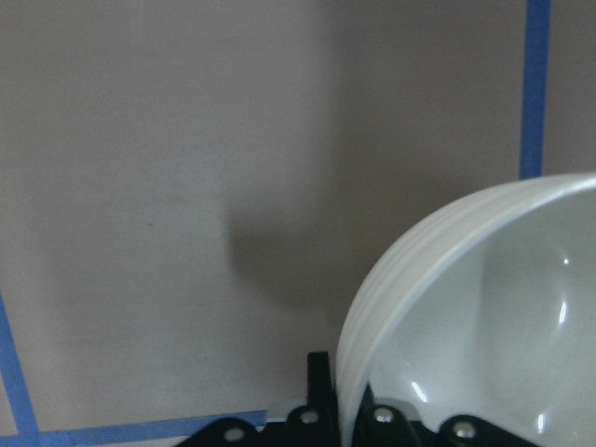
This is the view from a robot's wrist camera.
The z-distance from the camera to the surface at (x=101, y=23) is 16.4 cm.
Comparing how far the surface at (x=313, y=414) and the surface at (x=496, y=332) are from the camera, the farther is the surface at (x=496, y=332).
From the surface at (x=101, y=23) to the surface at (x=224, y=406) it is 17.3 cm.
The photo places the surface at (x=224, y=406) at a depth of 20.5 cm.
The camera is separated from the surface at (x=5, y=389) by 19.8 cm.
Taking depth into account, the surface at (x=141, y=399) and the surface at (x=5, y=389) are 6.2 cm apart.
